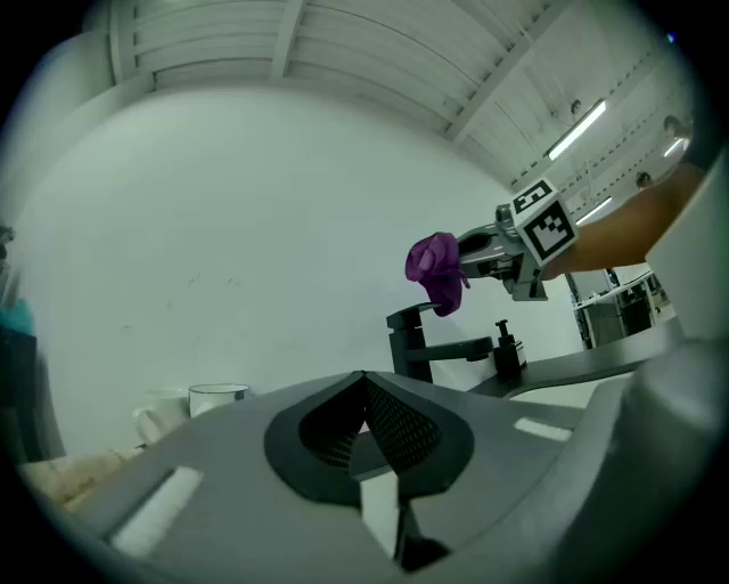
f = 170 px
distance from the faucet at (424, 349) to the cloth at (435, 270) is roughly 10.5cm
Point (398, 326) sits 25.4cm from the camera.
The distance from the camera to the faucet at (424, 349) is 20.9cm.
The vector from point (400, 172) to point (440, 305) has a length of 60.2cm.
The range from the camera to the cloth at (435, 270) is 22.1cm.
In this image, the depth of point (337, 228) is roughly 36.5cm.
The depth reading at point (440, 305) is 25.5cm.
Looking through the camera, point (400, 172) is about 60.3cm away.
